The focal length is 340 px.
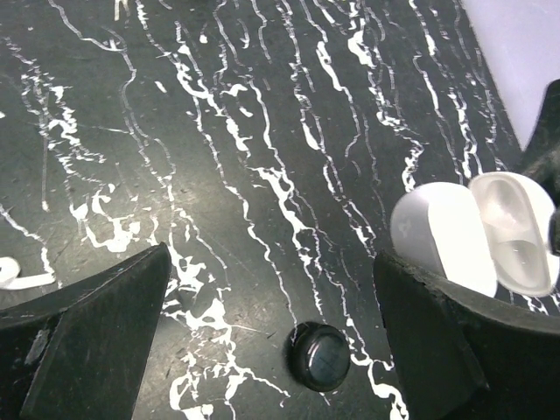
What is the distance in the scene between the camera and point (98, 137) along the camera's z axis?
230mm

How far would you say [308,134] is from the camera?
312 millimetres

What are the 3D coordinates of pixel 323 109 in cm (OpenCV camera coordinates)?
(4.7, -9.7, 32.5)

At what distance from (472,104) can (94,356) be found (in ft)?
1.648

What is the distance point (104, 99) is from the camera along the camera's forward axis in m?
0.236

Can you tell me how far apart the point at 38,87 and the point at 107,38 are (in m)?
0.060

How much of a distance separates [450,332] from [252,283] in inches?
7.54

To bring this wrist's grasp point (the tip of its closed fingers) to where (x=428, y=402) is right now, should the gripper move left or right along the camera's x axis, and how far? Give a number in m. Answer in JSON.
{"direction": "right", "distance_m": 0.045}

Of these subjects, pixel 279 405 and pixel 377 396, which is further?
pixel 377 396

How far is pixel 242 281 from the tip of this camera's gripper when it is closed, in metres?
0.117

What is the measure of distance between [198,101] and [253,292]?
0.154m

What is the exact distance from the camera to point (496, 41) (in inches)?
19.28

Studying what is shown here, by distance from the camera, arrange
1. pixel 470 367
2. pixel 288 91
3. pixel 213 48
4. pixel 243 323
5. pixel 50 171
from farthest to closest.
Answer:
pixel 288 91
pixel 213 48
pixel 243 323
pixel 50 171
pixel 470 367

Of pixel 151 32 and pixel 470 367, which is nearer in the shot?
pixel 470 367

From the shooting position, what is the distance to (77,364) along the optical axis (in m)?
0.081

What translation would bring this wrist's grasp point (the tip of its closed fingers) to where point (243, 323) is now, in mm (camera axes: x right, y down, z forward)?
(-20, 63, 105)

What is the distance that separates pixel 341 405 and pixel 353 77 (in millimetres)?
307

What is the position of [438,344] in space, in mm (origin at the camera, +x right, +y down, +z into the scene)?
(43, 34, 89)

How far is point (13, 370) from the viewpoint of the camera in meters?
0.062

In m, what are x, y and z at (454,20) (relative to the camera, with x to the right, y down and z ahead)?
(0.245, -0.260, 0.459)

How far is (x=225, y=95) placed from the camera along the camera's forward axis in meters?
0.279

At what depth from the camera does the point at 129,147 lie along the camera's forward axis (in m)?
0.238

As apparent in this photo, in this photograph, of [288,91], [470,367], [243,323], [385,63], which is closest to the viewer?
[470,367]

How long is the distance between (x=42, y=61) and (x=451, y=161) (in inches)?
15.97

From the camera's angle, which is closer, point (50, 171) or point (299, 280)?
point (50, 171)

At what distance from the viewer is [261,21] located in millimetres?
309

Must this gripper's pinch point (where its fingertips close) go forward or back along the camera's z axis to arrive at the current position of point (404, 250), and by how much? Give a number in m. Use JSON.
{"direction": "back", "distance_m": 0.018}
